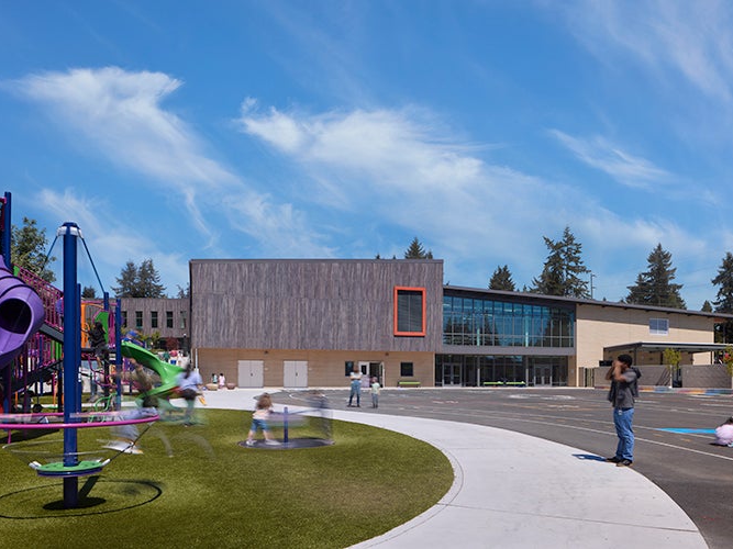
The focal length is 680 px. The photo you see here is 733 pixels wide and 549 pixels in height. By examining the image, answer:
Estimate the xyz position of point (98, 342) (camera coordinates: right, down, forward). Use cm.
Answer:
(-989, 250, 2513)

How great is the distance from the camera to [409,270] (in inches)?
2201

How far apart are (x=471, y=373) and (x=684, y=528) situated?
5304 cm

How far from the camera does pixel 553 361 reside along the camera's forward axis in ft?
206

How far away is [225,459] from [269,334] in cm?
4090

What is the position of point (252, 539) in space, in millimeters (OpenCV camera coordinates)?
(-1293, 3004, 7723)

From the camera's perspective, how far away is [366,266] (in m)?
55.5

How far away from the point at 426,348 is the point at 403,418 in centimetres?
3358

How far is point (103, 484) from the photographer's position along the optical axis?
10.9m

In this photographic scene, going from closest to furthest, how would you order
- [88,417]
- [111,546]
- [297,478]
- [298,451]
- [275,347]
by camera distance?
[111,546]
[88,417]
[297,478]
[298,451]
[275,347]

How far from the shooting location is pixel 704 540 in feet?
25.2

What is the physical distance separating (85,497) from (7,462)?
15.7ft

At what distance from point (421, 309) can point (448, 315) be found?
3.92 metres

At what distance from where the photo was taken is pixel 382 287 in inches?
2175

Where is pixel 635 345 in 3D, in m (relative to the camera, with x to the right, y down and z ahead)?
(22.91, 6.04, 58.36)

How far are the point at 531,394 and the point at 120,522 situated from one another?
129 feet

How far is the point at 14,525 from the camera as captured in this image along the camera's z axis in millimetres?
8453

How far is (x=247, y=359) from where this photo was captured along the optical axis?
55041mm

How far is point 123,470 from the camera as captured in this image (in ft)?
40.5

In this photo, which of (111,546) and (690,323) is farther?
(690,323)

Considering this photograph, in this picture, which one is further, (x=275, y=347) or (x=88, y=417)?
(x=275, y=347)

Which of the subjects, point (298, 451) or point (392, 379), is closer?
point (298, 451)

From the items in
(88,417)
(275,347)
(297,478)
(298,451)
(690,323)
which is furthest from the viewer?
(690,323)
